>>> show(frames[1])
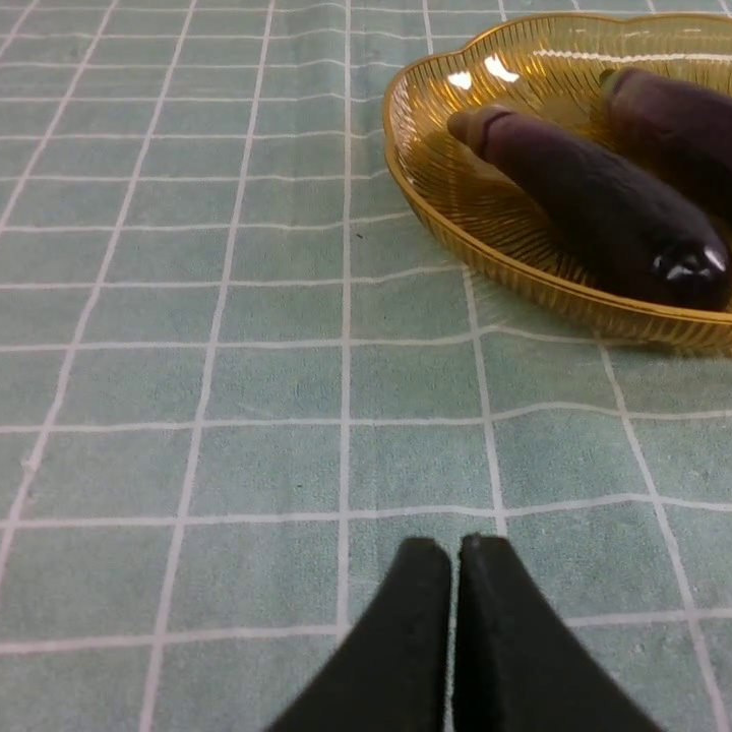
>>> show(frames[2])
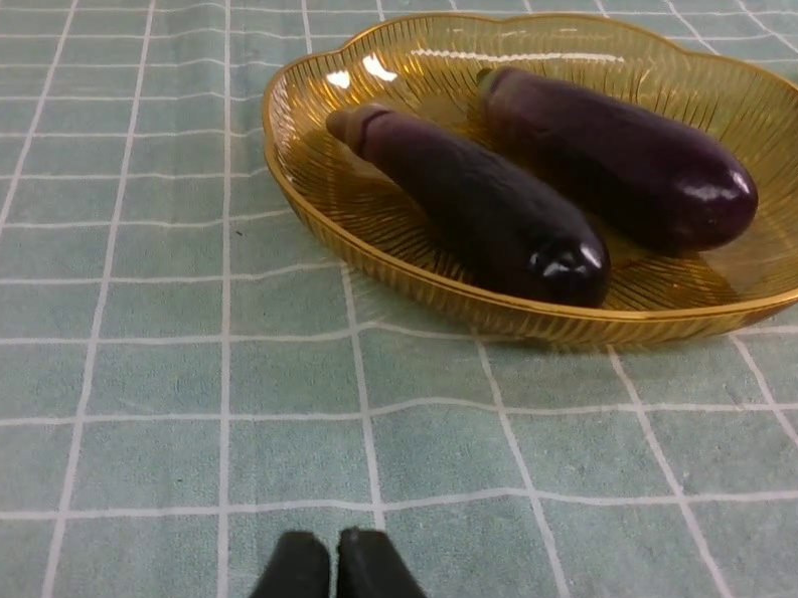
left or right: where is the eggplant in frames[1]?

right

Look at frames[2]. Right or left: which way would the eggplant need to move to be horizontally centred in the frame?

left

